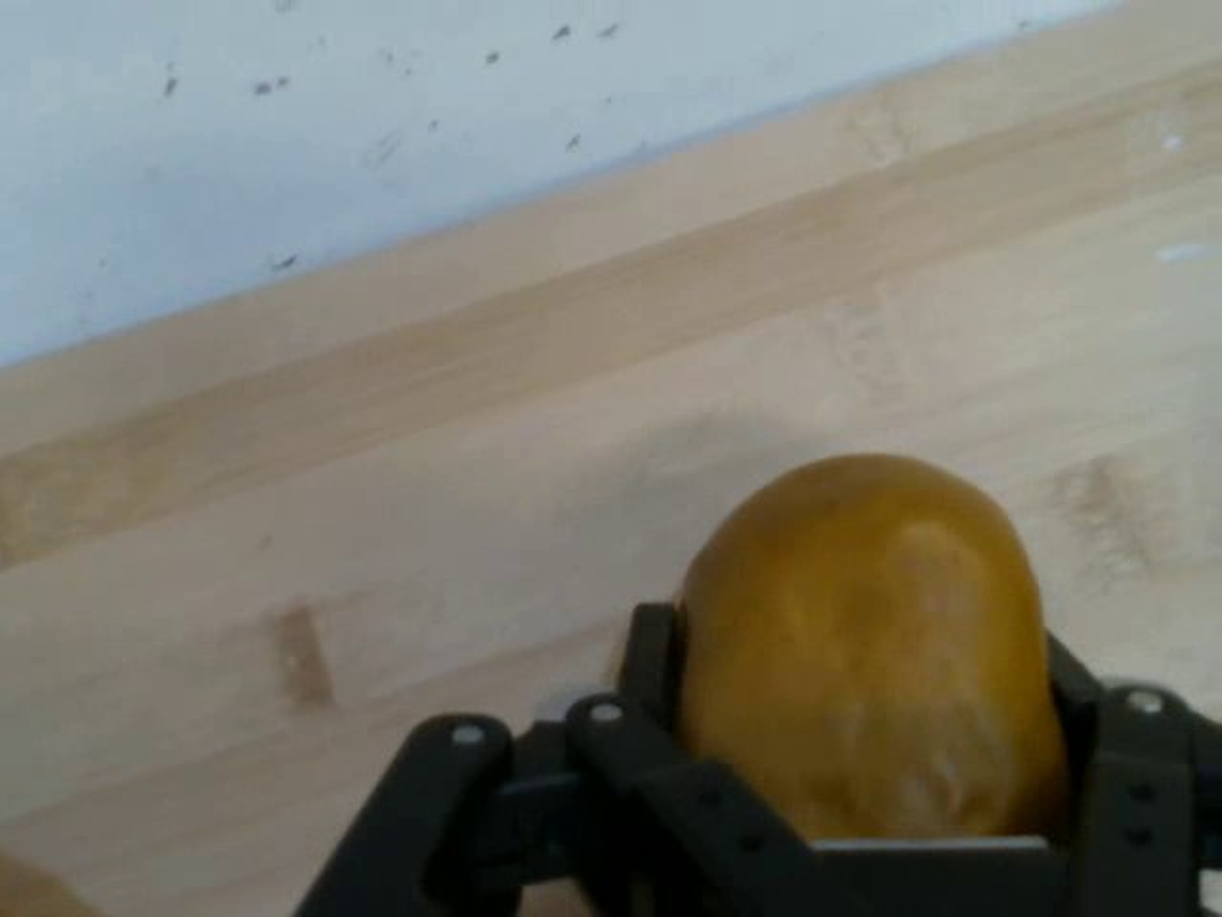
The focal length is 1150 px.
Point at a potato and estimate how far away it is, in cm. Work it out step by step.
Location: (871, 639)
Edge pixels: (676, 646), (1047, 646)
Apparent size = 1047 − 676 = 371 px
True size ≈ 4.9 cm
Distance from the camera = focal length × true size / apparent size = 1150 × 4.9 / 371 = 15.2 cm
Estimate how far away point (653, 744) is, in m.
0.128
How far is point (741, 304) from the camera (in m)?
0.239
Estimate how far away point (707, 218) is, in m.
0.246
